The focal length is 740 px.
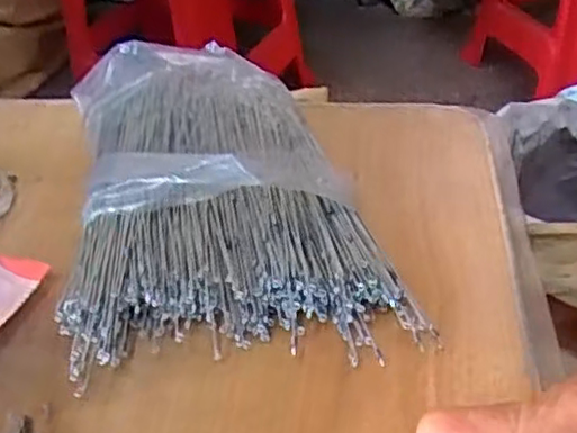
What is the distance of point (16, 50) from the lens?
5.472ft

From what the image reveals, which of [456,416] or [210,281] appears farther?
[210,281]

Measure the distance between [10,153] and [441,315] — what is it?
292mm

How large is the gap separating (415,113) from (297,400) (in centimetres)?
23.1

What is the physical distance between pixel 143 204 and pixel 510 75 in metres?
1.476

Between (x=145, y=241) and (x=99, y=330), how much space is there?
0.051m

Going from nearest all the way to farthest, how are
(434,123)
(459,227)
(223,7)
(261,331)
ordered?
(261,331) < (459,227) < (434,123) < (223,7)

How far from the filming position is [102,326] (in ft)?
1.093

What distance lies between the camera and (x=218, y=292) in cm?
35.2

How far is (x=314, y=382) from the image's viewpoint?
0.320 meters

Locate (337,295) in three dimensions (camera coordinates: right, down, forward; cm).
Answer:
(2.3, 3.6, 33.9)

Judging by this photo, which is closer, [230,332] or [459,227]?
[230,332]

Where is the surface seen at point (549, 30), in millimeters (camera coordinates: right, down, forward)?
(549, -392, 1506)

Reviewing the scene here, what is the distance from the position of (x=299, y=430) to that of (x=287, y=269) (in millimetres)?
81

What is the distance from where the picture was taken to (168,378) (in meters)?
0.330

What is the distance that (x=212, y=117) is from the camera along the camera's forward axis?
0.446 meters

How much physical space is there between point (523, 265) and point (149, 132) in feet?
0.710

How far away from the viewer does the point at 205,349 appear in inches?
13.36

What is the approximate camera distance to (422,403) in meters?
0.308

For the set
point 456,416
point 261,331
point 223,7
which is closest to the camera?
point 456,416

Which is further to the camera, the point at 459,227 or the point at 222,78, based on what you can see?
the point at 222,78

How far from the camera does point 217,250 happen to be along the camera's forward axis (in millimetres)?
368

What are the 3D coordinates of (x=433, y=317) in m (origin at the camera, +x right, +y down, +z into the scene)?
(0.068, 0.048, 0.342)
